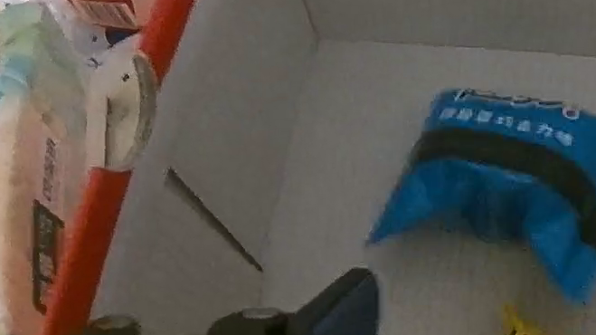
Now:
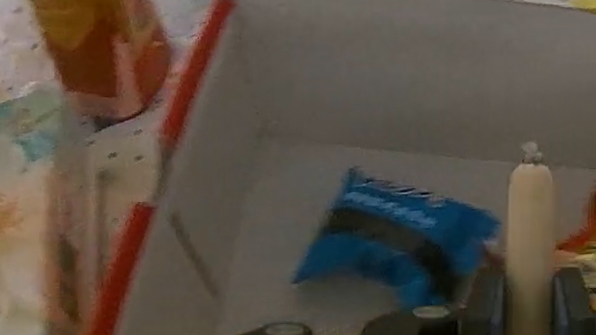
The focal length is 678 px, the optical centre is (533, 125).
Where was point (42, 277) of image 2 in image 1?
[0, 273]
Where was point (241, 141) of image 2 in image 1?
[287, 48]
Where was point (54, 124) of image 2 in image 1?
[29, 46]
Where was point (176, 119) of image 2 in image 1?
[167, 24]
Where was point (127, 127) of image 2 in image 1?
hidden
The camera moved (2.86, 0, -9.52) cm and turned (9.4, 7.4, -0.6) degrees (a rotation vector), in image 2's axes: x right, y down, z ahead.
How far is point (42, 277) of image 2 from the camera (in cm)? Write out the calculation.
Match in image 1: (0, 273)
Lens distortion: too large to triangulate
Depth by eye: about 20.3 cm
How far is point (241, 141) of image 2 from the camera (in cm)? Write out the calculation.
Match in image 1: (287, 48)
Lens distortion: too large to triangulate
Depth by eye: about 30.5 cm
